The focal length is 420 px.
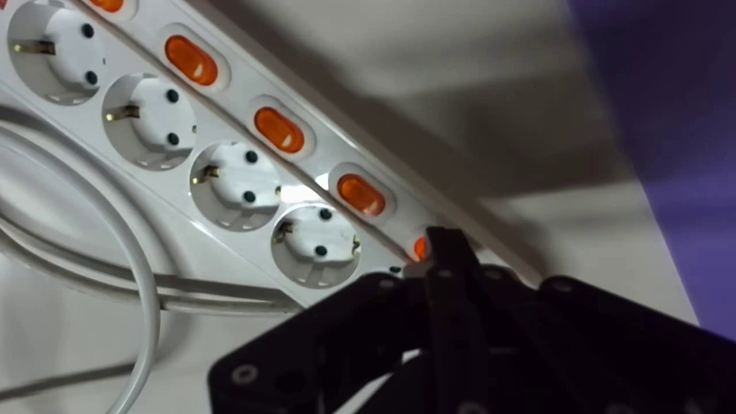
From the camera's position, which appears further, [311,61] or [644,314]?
[311,61]

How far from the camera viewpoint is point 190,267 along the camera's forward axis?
23.7 cm

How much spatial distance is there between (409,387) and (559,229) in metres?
0.15

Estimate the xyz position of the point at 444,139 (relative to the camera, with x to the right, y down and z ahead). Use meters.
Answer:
(0.036, -0.033, 0.200)

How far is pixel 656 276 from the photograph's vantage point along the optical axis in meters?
0.21

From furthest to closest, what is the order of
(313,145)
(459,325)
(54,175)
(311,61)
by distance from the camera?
(54,175)
(311,61)
(313,145)
(459,325)

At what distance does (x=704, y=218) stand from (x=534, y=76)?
0.11 metres

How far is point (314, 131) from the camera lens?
0.17 meters

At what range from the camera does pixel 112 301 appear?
8.99 inches

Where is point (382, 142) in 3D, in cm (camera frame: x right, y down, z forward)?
(0.6, -3.2, 20.3)

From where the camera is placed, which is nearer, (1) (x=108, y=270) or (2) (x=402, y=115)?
(2) (x=402, y=115)

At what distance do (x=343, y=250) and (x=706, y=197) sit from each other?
17.2cm

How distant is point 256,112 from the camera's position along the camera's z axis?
167 millimetres

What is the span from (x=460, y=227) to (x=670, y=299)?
12.9 cm

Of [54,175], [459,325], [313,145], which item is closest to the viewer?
[459,325]

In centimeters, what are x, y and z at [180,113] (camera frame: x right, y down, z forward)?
(-8.3, -4.2, 18.5)

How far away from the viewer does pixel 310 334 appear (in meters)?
0.10

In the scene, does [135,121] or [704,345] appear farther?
[135,121]

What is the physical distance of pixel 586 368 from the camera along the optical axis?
0.08m

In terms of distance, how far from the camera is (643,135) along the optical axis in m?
0.19

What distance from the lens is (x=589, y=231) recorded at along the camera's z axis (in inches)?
8.22

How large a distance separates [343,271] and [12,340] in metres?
0.23

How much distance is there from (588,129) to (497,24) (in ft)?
0.21
